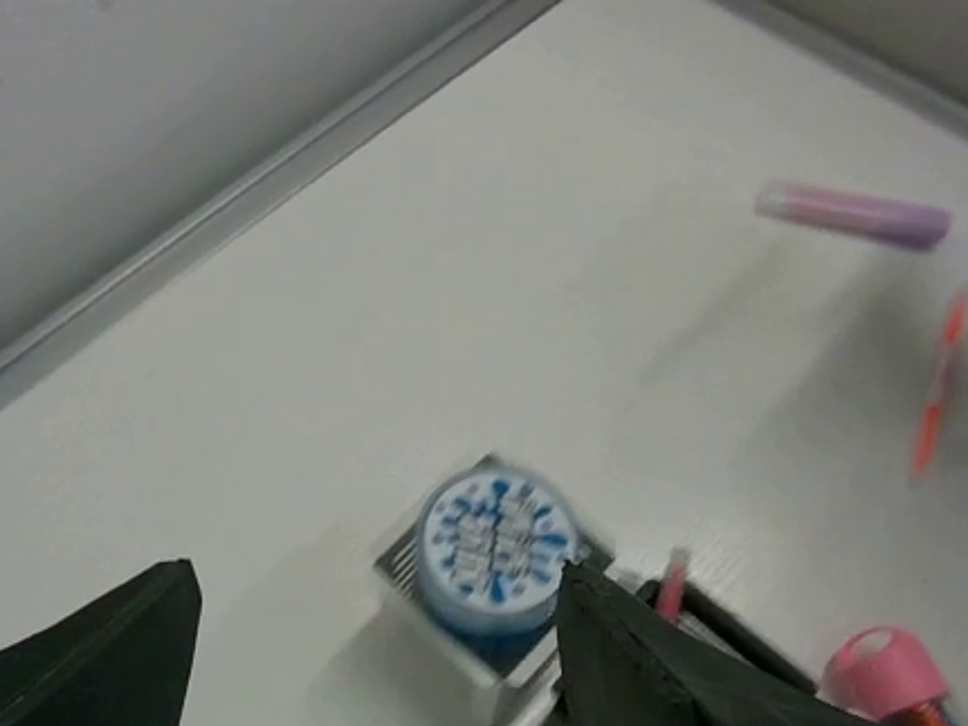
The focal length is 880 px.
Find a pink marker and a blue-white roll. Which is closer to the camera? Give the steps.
Pink marker: pixel (881, 219), depth ~ 57.0 cm
Blue-white roll: pixel (497, 533), depth ~ 34.4 cm
Compare the depths: 34.4 < 57.0
Closer to the camera: blue-white roll
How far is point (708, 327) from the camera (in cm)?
55.3
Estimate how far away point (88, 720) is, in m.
0.101
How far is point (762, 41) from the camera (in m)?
0.671
